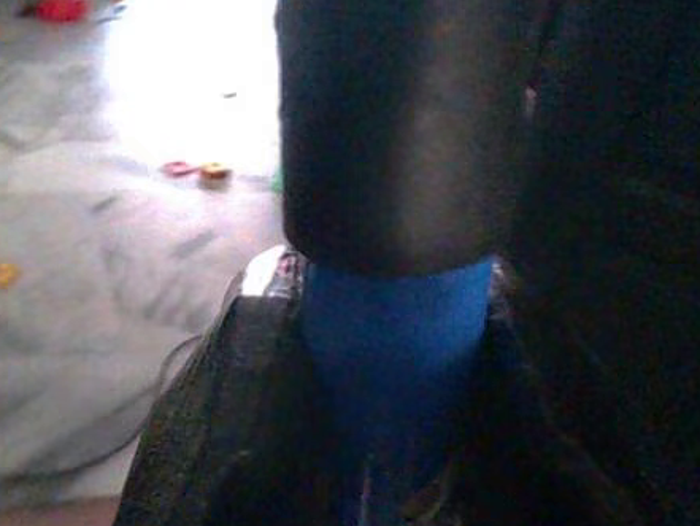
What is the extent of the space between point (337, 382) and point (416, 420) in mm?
11

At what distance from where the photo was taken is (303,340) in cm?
6.8

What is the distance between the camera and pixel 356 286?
0.063 meters

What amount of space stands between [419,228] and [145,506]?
0.120 feet

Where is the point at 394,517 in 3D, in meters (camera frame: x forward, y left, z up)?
(0.077, -0.005, -0.029)

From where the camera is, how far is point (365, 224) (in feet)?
0.194

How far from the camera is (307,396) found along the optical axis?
0.222 feet

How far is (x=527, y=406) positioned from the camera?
0.206ft

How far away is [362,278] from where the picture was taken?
0.063 metres

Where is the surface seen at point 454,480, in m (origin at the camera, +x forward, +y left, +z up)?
(0.079, -0.012, -0.026)

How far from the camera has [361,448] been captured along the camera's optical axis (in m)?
0.073

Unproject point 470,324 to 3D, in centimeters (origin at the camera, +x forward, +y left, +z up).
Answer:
(6.8, -1.2, -0.6)

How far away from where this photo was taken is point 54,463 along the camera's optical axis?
937mm

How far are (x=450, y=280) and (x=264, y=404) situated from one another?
0.021 metres

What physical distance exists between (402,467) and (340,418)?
0.010 meters

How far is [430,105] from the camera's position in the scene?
0.183 ft
